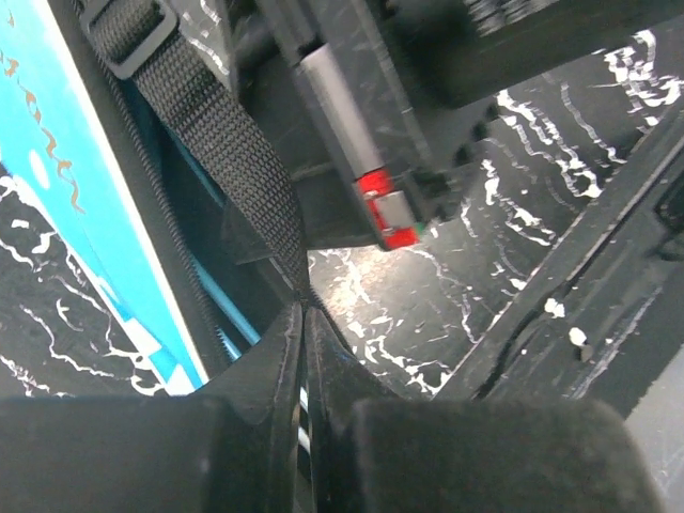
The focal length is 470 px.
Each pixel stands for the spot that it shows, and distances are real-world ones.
| point (580, 233) distance from point (487, 210) | 4 in |
| true distance point (424, 302) to point (593, 329) | 6 in |
| point (593, 329) distance to camera | 17 in |
| point (402, 237) depth estimate | 4 in |
| point (330, 302)–point (479, 92) distance | 11 in |
| viewer distance to point (424, 302) | 15 in |
| closer to camera (point (330, 302) vs point (479, 92)) | Point (479, 92) |
